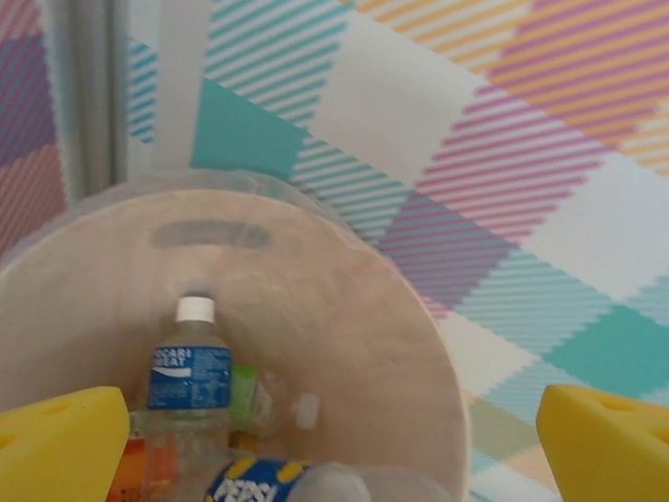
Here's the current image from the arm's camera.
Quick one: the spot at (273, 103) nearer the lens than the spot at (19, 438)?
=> No
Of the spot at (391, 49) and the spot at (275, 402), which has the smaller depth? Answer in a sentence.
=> The closer one is the spot at (391, 49).
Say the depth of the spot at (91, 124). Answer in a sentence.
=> I'd estimate 32.6 cm.
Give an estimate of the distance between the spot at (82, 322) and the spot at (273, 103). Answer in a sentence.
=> That's roughly 19.4 cm.
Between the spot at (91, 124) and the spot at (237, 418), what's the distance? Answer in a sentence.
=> They're about 27.4 cm apart.
